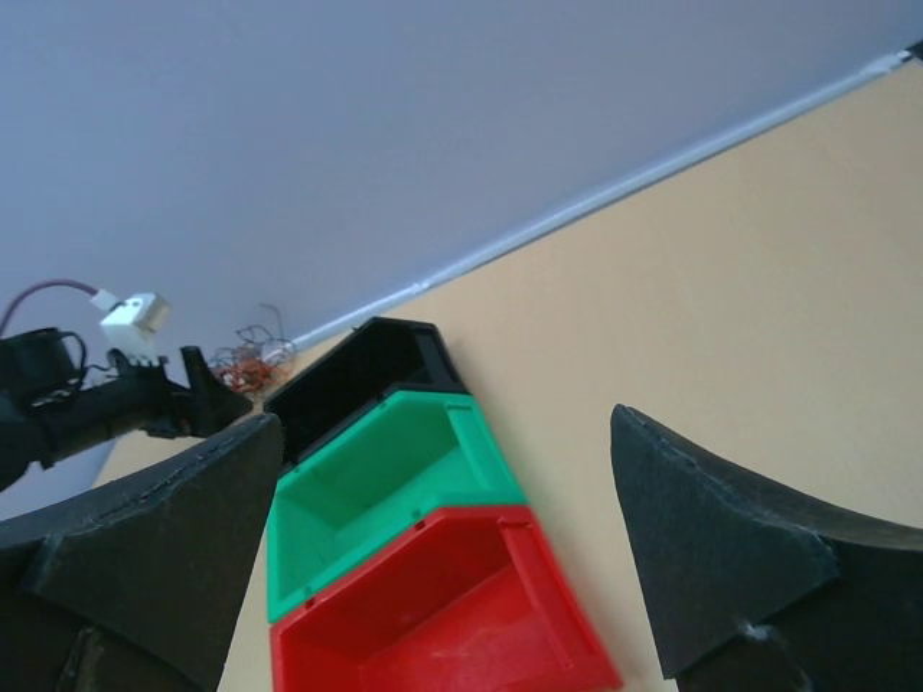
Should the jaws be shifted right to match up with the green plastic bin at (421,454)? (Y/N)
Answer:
N.
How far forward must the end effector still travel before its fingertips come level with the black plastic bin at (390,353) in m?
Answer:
0.267
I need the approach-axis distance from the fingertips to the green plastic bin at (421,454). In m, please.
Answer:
0.156
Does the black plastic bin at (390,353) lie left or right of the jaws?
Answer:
left
